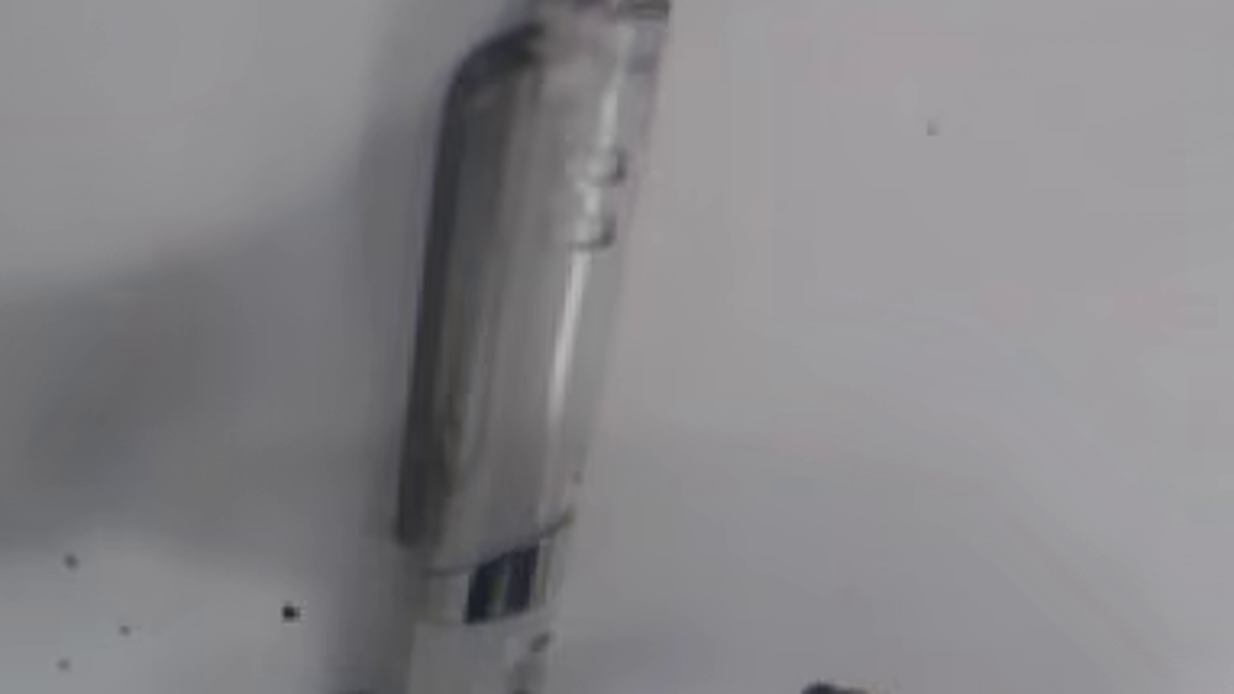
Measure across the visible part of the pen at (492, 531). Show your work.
Real span ≈ 1.4 cm
Edge pixels: (400, 514), (565, 546)
Apparent span = √((565 - 400)² + (546 - 514)²) = 168 px
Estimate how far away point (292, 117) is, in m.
0.124
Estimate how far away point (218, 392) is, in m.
0.132
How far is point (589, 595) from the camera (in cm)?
13.9
